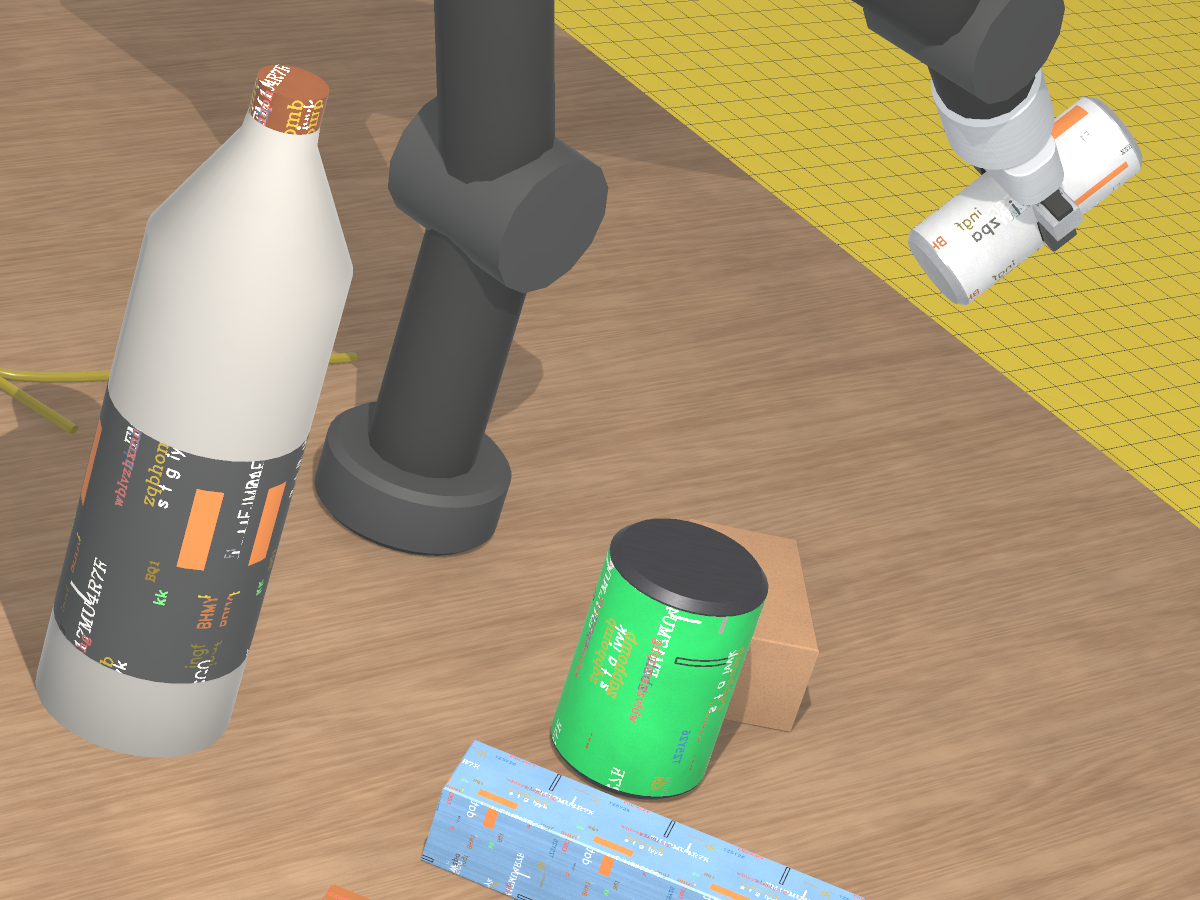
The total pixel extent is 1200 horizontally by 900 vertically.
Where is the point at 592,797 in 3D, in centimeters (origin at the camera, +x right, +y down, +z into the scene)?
(-0.3, 15.1, 173.5)

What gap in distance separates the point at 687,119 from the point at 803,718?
215.8cm

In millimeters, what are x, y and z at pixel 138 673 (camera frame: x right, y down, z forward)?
(-198, 96, 1717)

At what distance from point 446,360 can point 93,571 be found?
0.864ft

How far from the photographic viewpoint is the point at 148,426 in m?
1.664

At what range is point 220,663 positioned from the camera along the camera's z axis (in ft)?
5.678

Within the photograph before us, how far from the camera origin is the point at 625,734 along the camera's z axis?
5.888 feet

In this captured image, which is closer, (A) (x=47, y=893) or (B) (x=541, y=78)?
(A) (x=47, y=893)

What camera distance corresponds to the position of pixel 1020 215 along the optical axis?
7.360 feet

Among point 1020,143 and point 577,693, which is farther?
point 1020,143

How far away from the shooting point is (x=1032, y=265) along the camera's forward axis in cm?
394.8

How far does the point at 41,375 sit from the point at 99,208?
198 millimetres

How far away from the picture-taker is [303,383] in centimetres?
166.5

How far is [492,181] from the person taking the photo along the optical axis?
1851 millimetres

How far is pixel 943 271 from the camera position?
224.2 cm

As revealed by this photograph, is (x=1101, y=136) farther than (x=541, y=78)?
Yes

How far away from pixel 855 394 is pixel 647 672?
468 millimetres
